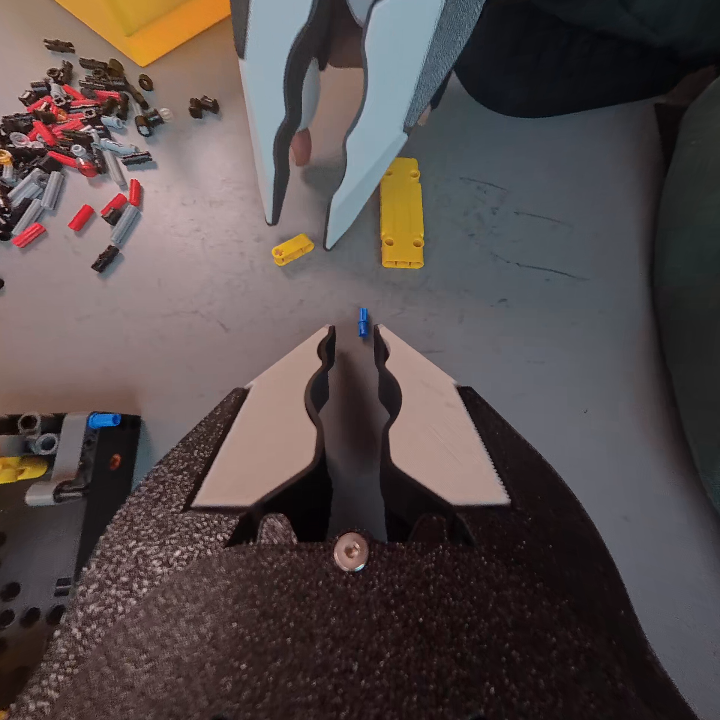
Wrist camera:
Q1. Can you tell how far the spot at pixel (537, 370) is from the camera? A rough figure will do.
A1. Close to 16 centimeters.

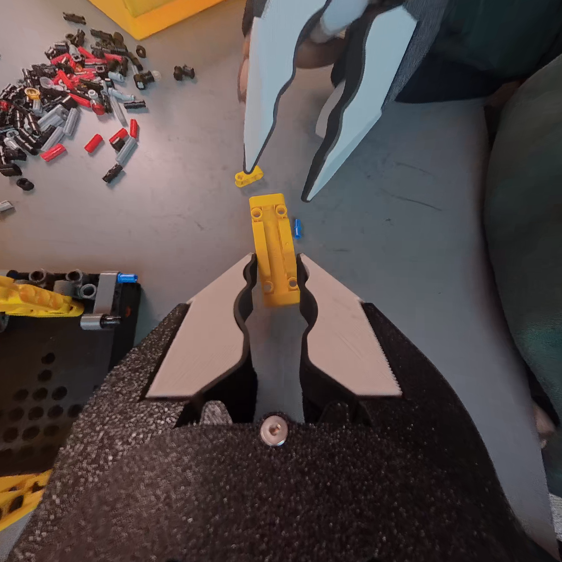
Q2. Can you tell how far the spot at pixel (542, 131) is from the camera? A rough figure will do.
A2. Close to 18 centimeters.

